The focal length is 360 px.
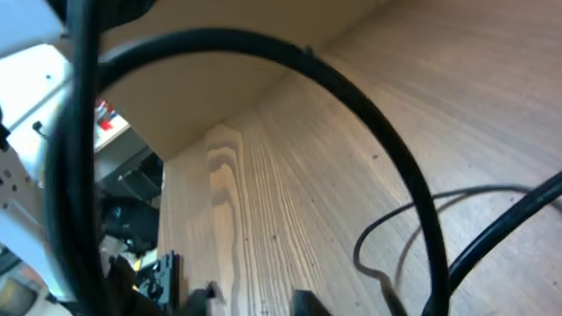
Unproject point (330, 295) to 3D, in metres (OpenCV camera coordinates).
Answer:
(0.057, 0.160, 0.420)

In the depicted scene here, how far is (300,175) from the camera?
0.608 metres

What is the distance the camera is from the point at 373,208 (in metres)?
0.478

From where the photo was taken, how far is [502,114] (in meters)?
0.474

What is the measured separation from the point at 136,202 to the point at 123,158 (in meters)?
0.340

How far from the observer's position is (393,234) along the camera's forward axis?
0.434 meters

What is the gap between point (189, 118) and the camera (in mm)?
931

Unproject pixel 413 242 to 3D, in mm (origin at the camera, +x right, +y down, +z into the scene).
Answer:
(148, 95, 413)

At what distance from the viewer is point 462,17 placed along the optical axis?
0.677 meters

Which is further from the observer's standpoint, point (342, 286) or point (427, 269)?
point (342, 286)

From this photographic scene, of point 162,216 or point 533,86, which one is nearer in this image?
point 533,86

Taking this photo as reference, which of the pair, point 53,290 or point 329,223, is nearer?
point 53,290

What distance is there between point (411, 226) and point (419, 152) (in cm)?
12.0

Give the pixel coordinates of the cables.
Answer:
(356, 98)

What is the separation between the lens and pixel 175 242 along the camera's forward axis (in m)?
0.678

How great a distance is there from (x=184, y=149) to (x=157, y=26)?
31.8 centimetres

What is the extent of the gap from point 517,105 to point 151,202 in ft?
7.531

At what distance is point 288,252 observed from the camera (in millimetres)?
503
